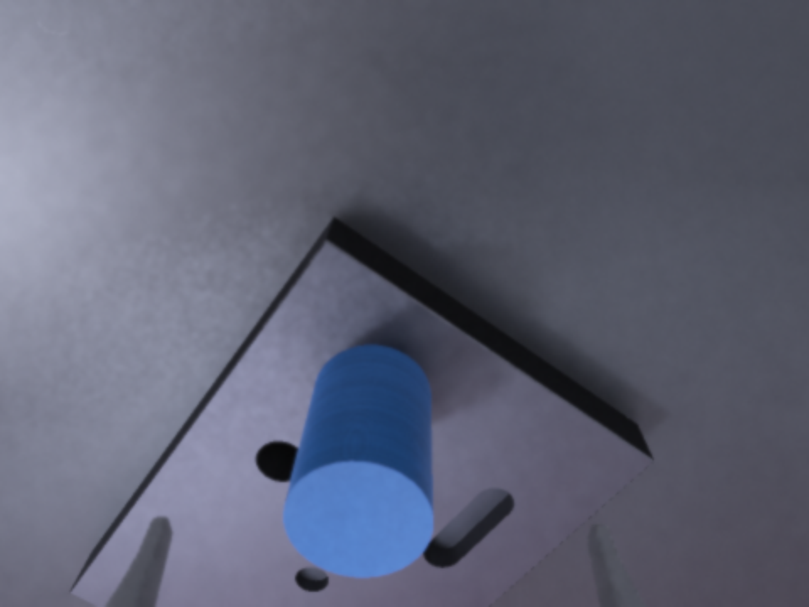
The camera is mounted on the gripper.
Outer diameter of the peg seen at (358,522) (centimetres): 3 cm
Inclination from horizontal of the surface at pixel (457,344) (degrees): 1 deg
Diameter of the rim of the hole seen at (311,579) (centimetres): 1 cm
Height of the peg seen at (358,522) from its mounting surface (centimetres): 5 cm
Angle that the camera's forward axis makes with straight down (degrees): 26 deg
